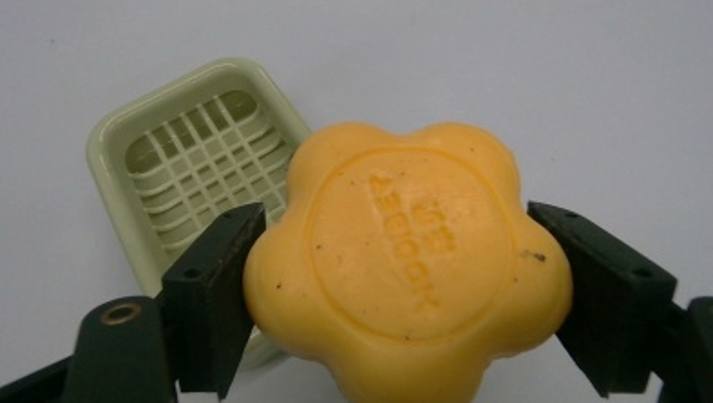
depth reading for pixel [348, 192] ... 2.7 in
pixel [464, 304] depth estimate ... 2.4 in
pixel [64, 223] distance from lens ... 7.3 in
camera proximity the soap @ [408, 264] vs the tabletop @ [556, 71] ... The soap
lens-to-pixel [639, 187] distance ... 7.3 in
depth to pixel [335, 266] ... 2.5 in
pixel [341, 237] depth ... 2.6 in
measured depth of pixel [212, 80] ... 7.1 in
